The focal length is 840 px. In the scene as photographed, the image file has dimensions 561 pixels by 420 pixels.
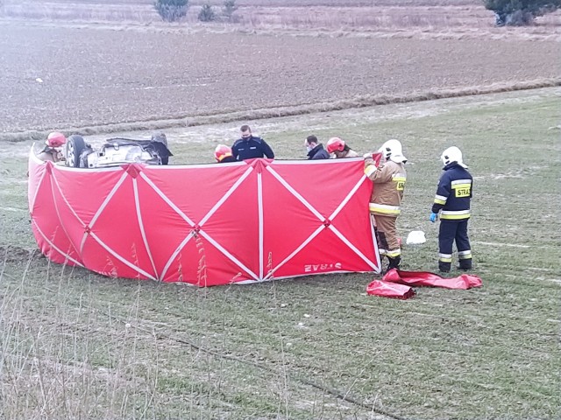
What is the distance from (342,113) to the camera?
2714 centimetres

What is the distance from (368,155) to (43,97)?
21096 millimetres

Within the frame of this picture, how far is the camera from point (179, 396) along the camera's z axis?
281 inches

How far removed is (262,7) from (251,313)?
6572 cm

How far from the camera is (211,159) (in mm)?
19906

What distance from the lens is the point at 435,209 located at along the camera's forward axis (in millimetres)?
10734

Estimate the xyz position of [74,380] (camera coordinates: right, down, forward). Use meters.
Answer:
(-1.42, 1.18, 5.80)

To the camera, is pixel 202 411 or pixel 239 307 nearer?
pixel 202 411

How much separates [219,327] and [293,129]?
15834mm

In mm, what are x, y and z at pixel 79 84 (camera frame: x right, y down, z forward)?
(-7925, -4955, 33000)

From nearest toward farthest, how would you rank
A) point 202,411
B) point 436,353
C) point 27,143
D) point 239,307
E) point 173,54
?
point 202,411
point 436,353
point 239,307
point 27,143
point 173,54

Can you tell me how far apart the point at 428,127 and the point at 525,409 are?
59.0ft

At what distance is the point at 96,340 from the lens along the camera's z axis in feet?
27.5

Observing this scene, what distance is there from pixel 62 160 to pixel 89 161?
0.47m

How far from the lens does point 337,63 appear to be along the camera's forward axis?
38531 millimetres

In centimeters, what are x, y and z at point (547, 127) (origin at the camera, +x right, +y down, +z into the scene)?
(745, -231, 2338)

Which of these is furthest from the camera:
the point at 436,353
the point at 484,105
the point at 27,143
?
the point at 484,105

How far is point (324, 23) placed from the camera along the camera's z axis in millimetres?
57750

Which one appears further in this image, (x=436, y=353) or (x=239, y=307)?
(x=239, y=307)

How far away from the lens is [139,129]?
79.2 ft

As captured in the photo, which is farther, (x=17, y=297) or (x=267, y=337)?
(x=267, y=337)

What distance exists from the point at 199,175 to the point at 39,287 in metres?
2.53

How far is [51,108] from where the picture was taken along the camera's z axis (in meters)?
27.2
